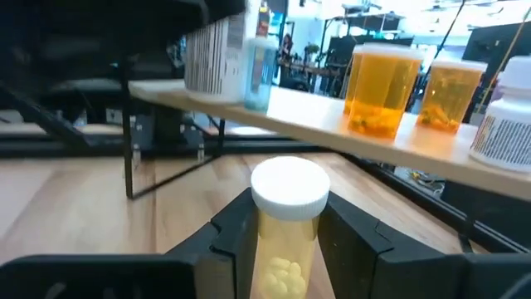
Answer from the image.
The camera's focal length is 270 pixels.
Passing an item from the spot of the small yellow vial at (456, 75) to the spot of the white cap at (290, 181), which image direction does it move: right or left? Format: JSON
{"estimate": "left"}
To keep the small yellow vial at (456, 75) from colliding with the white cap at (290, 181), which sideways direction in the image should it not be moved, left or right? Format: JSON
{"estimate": "left"}
